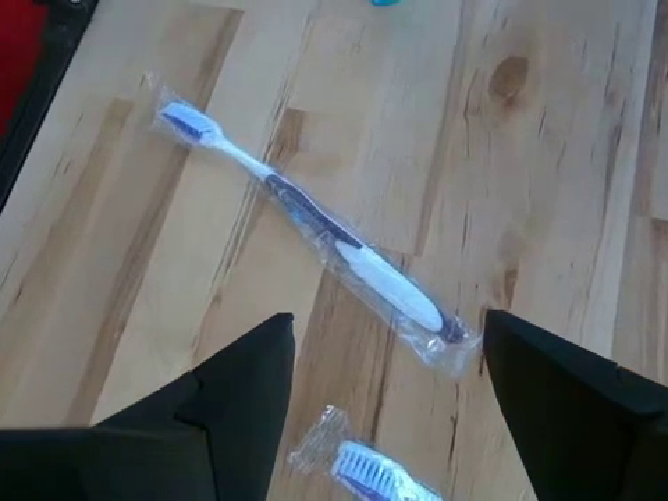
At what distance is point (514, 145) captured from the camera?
216 mm

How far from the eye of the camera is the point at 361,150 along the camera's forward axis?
228mm

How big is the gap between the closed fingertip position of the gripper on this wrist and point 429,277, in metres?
0.102

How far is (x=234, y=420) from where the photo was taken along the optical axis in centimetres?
6.7

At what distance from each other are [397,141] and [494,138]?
0.048m

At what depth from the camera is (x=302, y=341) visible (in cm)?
20.8

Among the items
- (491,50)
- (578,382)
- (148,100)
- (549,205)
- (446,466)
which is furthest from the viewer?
(148,100)

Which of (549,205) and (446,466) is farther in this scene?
(549,205)

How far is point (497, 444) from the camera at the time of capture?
0.183m

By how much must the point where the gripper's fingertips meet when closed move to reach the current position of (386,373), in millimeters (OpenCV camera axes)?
(7, 36, 89)

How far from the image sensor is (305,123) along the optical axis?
0.237m

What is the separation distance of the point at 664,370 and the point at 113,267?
0.258 metres

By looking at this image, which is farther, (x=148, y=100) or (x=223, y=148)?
(x=148, y=100)

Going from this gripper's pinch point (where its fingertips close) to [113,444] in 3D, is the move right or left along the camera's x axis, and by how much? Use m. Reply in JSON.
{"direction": "left", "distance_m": 0.035}

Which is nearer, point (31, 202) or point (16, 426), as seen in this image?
point (16, 426)

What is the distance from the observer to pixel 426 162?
0.221m

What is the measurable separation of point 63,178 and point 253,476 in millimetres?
233

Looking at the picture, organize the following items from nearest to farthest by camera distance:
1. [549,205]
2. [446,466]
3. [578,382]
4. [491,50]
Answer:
[578,382]
[446,466]
[549,205]
[491,50]

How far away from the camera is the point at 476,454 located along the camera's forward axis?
0.183m

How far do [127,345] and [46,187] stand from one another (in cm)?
10.4

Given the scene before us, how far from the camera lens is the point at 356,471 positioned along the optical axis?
0.178 metres

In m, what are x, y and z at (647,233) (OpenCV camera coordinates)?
(0.142, -0.008, 0.196)

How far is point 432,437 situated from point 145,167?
0.644ft

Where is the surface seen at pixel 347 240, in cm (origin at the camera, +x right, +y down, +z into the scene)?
(0.7, -0.5, 21.0)

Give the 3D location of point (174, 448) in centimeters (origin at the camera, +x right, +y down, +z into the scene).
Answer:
(-1.7, 2.2, 5.0)

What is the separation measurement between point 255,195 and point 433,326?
0.357ft

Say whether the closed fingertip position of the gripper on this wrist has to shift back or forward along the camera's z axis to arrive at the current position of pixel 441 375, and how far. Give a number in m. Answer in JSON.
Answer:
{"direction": "forward", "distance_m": 0.085}
